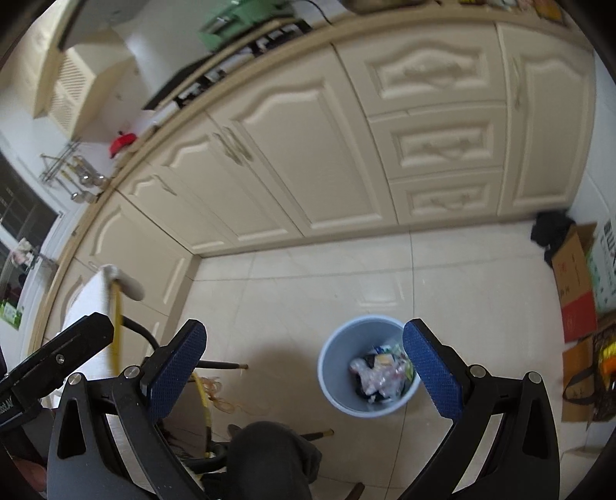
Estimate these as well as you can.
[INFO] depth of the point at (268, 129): 61.6 centimetres
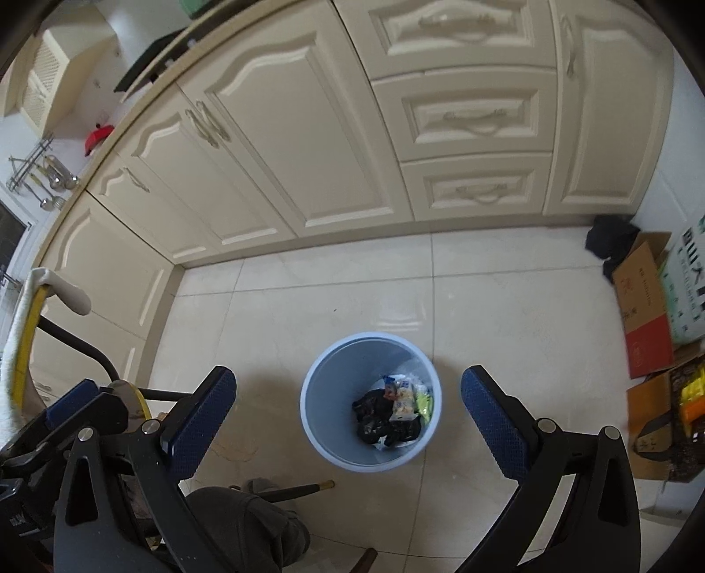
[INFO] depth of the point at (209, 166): 67.2 centimetres
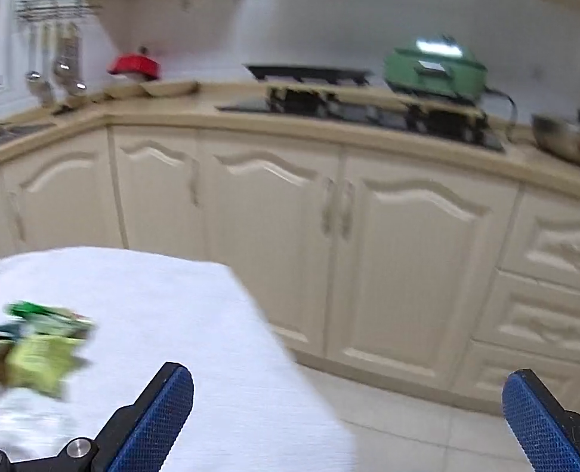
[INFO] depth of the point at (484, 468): 85.1 centimetres
